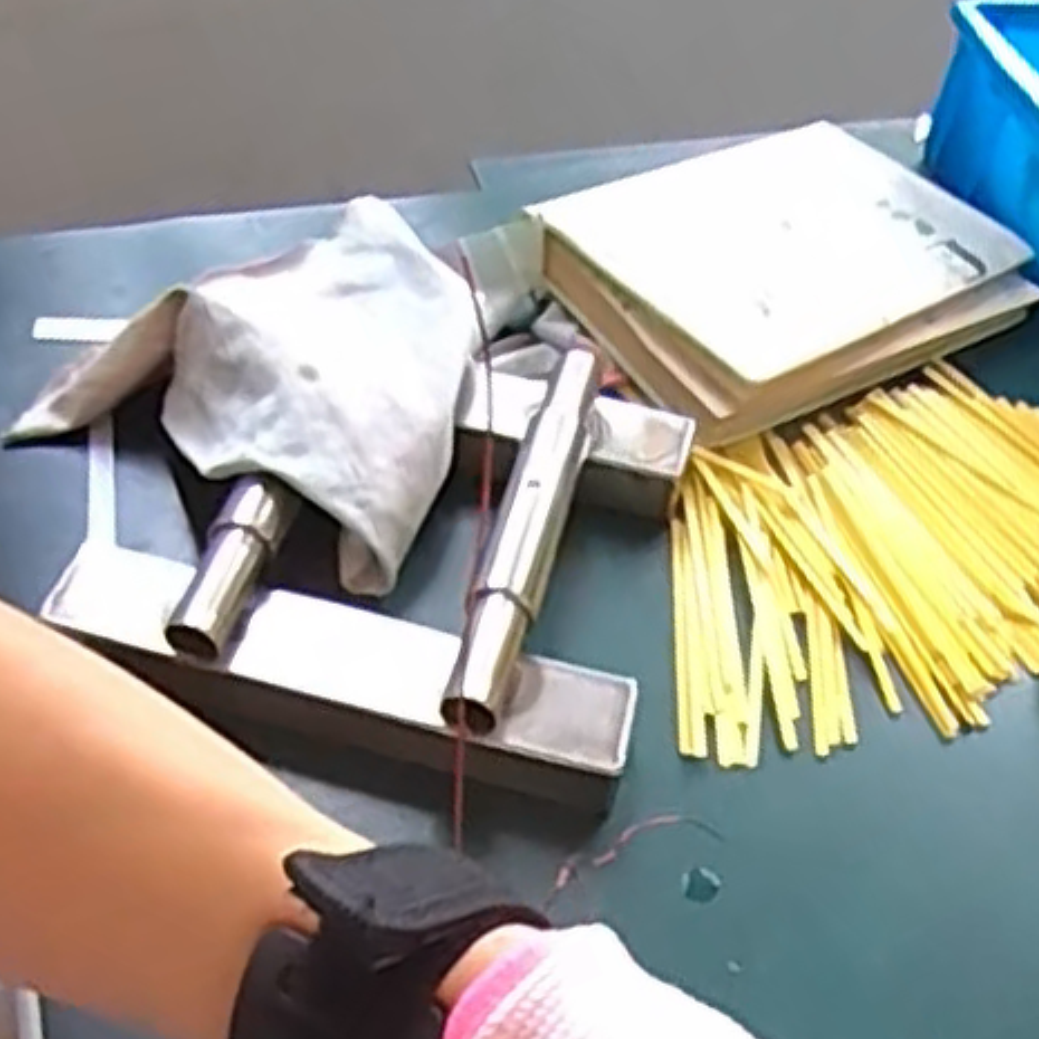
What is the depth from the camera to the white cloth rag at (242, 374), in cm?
55.0
